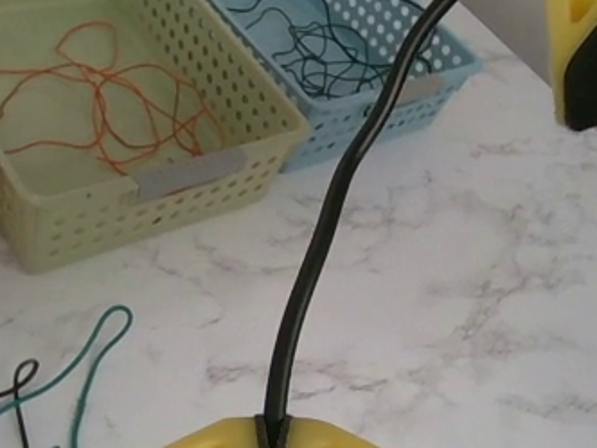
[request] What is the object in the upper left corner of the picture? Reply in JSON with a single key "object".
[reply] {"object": "pale green perforated plastic basket"}
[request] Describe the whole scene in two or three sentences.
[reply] Two perforated plastic baskets, one pale green and one light blue, sit on a white marble-patterned surface with orange cords in the green one and dark cords in the blue one. A thick black cable runs up through the middle of the view, with yellow parts at the bottom and upper right edges. More thin cords, teal and dark, lie loose on the surface at the lower left.
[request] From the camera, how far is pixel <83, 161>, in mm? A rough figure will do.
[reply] ~509 millimetres
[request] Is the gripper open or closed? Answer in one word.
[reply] Open
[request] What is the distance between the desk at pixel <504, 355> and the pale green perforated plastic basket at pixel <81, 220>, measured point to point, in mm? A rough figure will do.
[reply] ~321 millimetres
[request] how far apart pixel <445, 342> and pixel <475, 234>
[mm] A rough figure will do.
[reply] ~126 millimetres
